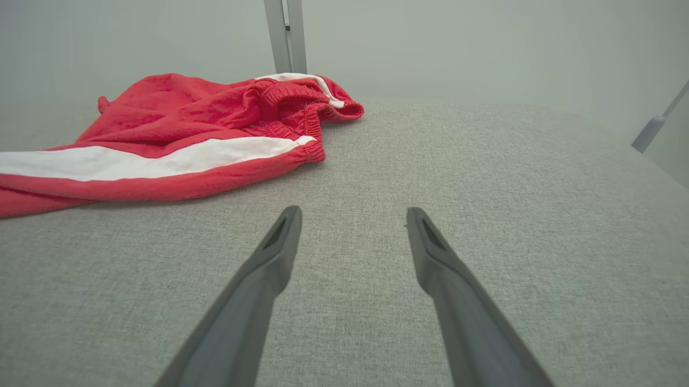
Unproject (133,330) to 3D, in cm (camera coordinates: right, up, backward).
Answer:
(-11.6, -7.6, -14.3)

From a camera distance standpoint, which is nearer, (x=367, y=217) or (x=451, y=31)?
(x=367, y=217)

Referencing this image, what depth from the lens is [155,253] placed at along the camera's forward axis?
0.573ft

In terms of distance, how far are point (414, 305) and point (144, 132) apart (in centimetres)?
25.8

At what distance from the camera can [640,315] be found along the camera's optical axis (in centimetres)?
14.6

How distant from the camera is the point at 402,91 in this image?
656 millimetres

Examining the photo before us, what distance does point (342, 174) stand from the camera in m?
0.232

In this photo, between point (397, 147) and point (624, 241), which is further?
point (397, 147)

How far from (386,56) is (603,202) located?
520 mm

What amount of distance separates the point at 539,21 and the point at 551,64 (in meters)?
0.104

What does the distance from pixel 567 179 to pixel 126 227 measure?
1.201 ft

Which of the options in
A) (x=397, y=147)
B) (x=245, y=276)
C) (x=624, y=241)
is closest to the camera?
(x=245, y=276)

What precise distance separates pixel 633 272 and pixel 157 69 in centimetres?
90.1

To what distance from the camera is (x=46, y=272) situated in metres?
0.165

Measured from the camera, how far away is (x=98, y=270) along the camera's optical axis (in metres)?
0.166

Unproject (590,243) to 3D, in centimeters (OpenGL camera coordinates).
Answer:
(17.5, -3.6, -18.4)

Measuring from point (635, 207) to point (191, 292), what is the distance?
1.119ft

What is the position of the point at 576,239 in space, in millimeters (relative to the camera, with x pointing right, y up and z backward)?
(166, -34, -186)

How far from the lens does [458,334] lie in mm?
63

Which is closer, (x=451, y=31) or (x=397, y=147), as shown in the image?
(x=397, y=147)

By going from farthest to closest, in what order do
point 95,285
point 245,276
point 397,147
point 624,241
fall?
point 397,147 → point 624,241 → point 95,285 → point 245,276

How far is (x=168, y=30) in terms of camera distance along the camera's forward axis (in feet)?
1.968

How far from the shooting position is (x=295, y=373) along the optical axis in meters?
0.131
